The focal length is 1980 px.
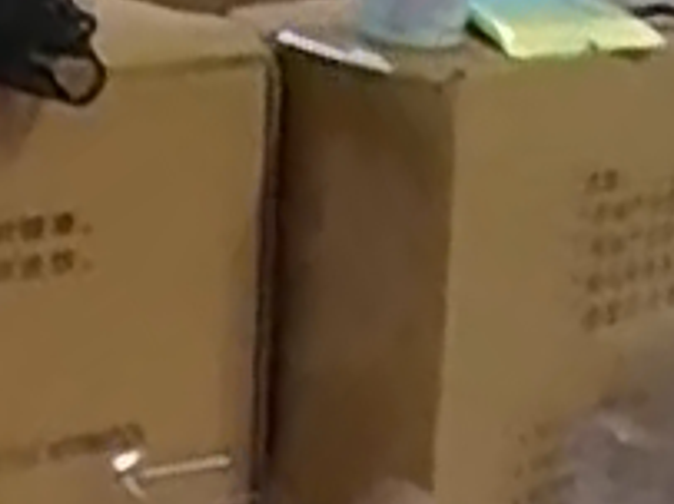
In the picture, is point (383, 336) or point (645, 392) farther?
point (645, 392)

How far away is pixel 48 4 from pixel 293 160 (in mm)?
107

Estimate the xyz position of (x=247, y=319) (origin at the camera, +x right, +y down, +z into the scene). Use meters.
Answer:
(-0.027, 0.021, 0.612)

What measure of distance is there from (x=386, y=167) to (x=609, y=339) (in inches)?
3.97

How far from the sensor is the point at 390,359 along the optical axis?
0.603 meters

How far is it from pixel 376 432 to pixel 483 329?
0.045m

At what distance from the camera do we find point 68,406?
0.590m

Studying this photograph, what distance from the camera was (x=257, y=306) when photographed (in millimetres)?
611

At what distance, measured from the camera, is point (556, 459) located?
641 mm

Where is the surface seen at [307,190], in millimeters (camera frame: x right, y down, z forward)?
(-9, -19, 612)

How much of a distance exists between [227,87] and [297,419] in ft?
0.343

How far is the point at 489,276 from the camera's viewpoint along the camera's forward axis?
60.6 cm

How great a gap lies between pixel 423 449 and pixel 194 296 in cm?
8.4

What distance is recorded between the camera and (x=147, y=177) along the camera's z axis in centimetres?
57.7

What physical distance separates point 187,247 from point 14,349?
0.193 ft

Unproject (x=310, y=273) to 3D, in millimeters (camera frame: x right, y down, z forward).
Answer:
(-8, 7, 611)

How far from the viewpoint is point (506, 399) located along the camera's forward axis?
0.624 metres

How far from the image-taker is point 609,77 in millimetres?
619

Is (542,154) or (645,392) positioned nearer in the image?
(542,154)

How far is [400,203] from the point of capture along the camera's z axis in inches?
24.07
